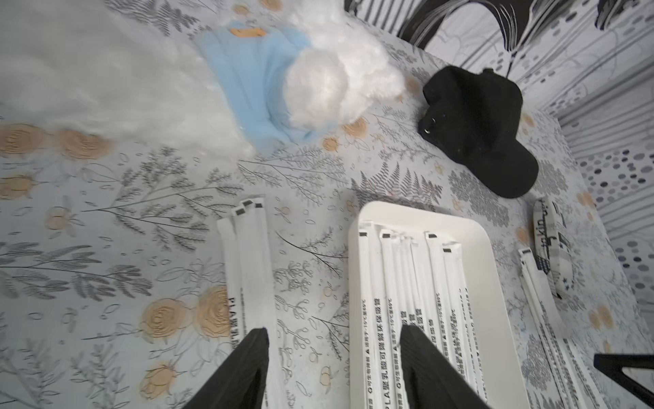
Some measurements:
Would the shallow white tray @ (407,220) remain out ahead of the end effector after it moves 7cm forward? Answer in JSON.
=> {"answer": true}
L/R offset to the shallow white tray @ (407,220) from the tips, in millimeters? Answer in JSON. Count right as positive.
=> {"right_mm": 93}
